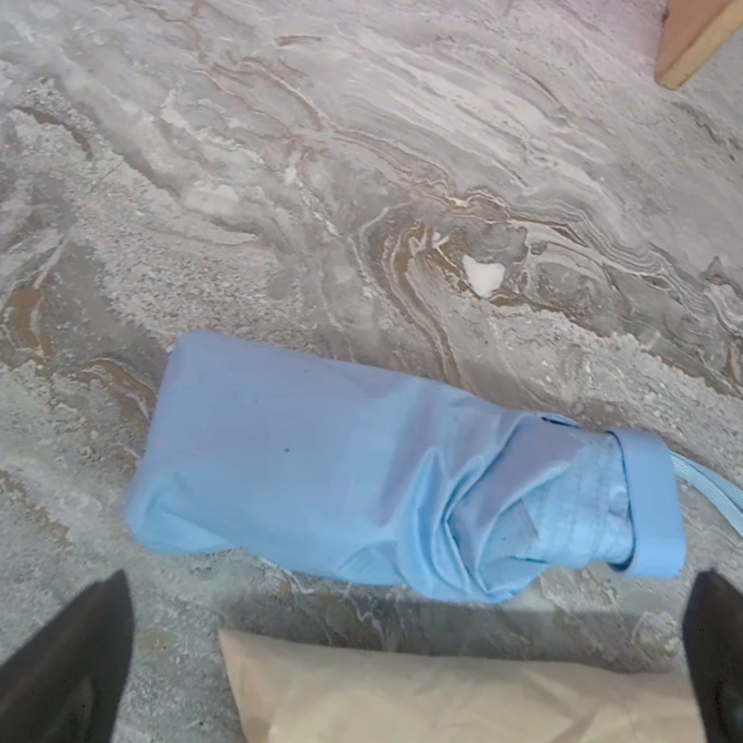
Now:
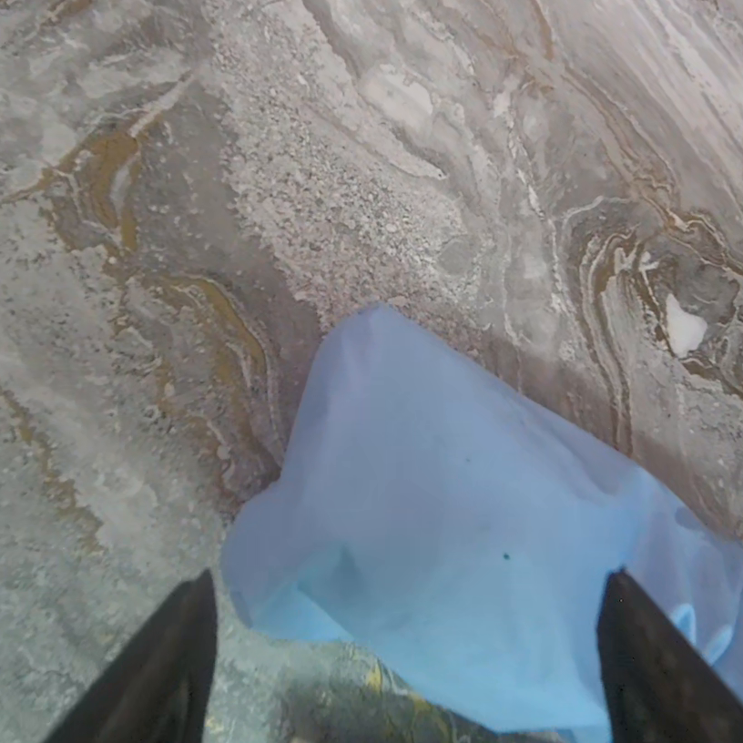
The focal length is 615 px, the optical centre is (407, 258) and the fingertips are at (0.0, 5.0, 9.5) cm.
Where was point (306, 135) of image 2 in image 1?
[150, 246]
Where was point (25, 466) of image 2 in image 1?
[12, 506]
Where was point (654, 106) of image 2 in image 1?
[415, 129]
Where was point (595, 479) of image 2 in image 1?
[370, 392]
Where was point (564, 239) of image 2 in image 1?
[364, 246]
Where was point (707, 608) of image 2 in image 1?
[466, 451]
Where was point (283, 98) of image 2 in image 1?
[130, 229]
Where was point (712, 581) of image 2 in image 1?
[478, 434]
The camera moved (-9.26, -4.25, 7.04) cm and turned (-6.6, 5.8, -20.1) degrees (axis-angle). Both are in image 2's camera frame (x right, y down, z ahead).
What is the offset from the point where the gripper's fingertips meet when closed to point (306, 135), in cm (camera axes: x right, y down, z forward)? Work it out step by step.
Match in image 1: (150, 246)
Lens distortion: small
Without the rotation = (150, 246) rotated by (6.6, -5.8, 20.1) degrees = (103, 68)
Disparity in x = 103 - 306 = -203 px
Pixels from centre = 103 - 407 = -304 px
Depth = (focal length * move right - pixels from centre * move ahead) / disparity = (615 * (-9.26) - (-304) * 7.04) / (-203) = (-5694.9 - (-2140.16)) / (-203) = -3554.74 / (-203) = 17.5 cm
Right of the camera: about -2.9 cm
Down from the camera: about -3.3 cm
Offset = (right, down, depth) - fingertips = (-2.9, -3.3, 17.5) - (0.0, 5.0, 9.5) = (-2.9, -8.3, 8.0) cm
Is that point where the fingertips would close? no
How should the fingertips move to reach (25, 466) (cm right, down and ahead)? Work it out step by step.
Match in image 1: (12, 506)
Lens distortion: small
Without the rotation = (12, 506) rotated by (6.6, -5.8, 20.1) degrees = (-123, 277)
Disparity in y = 277 - 466 = -189 px
Pixels from centre = 277 - 258 = 19 px
Depth = (focal length * move down - pixels from centre * move ahead) / disparity = (615 * (-4.25) - 19 * 7.04) / (-189) = (-2613.75 - 133.76) / (-189) = -2747.51 / (-189) = 14.5 cm
Right of the camera: about -9.0 cm
Down from the camera: about 4.6 cm
Offset = (right, down, depth) - fingertips = (-9.0, 4.6, 14.5) - (0.0, 5.0, 9.5) = (-9.0, -0.4, 5.0) cm
Is that point where the fingertips would close? no
